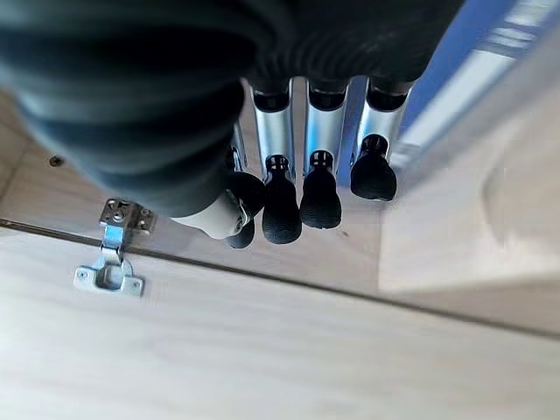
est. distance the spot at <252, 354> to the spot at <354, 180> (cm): 26
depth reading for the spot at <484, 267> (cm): 19
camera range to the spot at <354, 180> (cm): 12
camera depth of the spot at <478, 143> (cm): 22
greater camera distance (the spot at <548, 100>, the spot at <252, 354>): spot at <252, 354>
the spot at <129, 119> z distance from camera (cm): 5
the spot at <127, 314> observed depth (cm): 30
